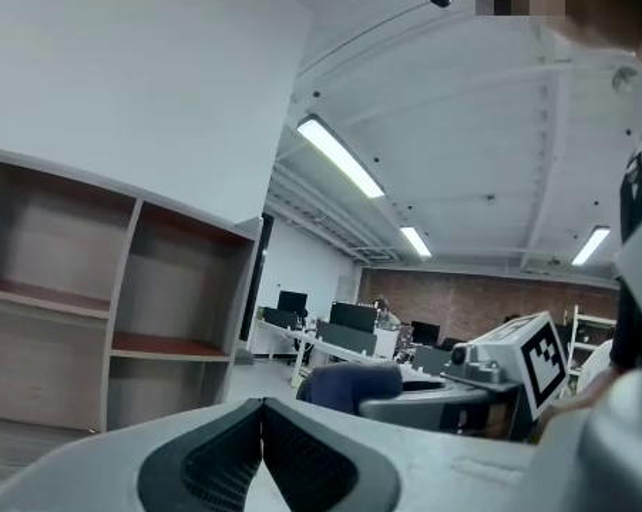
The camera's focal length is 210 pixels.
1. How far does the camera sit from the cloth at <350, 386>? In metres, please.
0.15 m
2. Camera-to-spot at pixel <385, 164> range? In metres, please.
2.58 m
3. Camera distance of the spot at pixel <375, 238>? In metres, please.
4.65 m
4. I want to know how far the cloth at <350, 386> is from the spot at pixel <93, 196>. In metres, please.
0.51 m
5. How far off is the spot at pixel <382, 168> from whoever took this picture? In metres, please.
2.66 m
